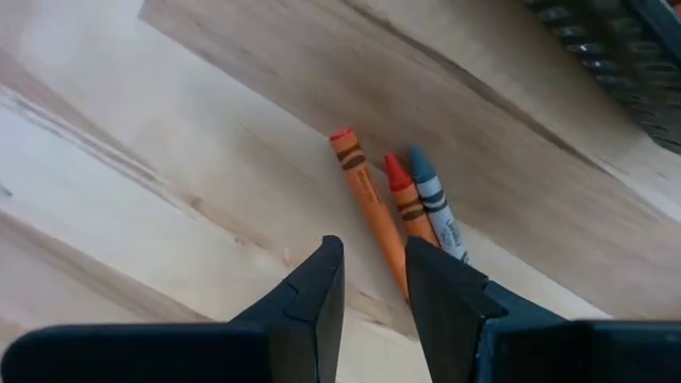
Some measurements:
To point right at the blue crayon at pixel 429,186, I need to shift 1.8 centimeters right and 1.5 centimeters up.
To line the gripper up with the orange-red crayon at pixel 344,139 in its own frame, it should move 1.2 centimeters left and 3.1 centimeters up.
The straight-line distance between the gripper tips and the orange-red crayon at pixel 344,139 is 3.8 centimeters.
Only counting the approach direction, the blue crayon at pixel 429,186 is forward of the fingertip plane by 1.7 centimeters.
